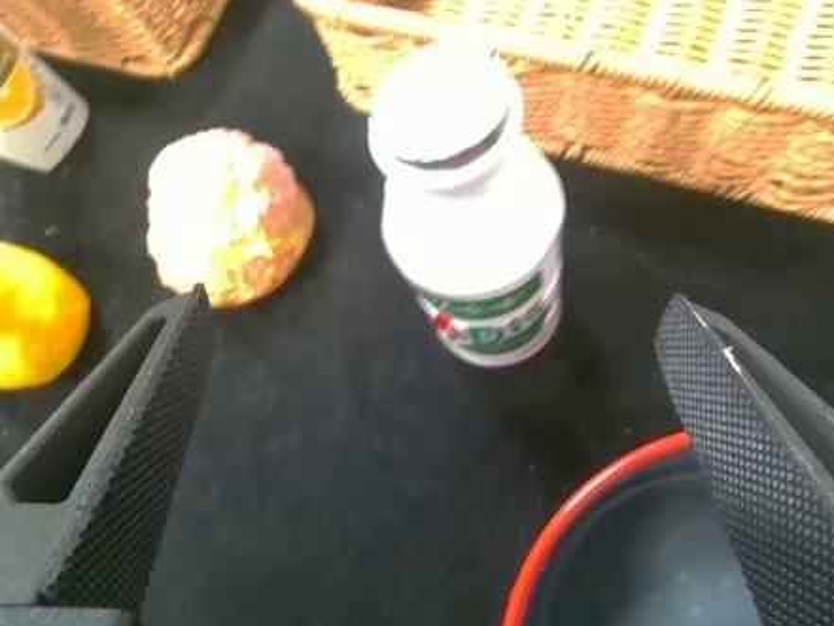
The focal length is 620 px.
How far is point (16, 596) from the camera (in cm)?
6.5
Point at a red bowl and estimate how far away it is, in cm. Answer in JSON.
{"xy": [677, 562], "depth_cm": 21.9}
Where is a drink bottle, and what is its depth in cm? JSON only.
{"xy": [471, 205], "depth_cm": 14.3}
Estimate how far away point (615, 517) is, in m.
0.23
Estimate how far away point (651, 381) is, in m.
0.24
